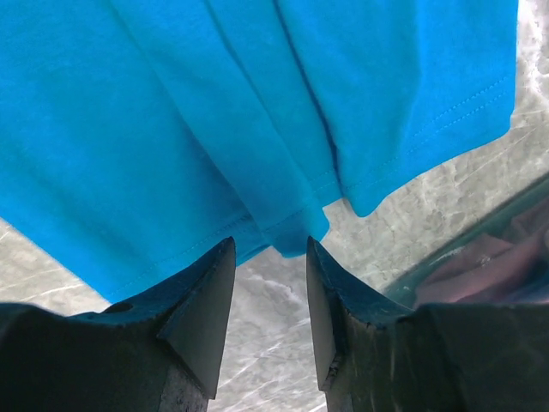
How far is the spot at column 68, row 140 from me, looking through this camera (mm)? Its depth is about 117 mm.
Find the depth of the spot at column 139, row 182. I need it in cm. 13.4 cm.
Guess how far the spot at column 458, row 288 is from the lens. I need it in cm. 21.6 cm, roughly.
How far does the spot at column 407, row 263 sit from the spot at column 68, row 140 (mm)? About 206 mm apart.
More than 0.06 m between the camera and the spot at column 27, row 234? yes
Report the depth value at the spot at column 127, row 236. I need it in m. Depth: 0.146 m.
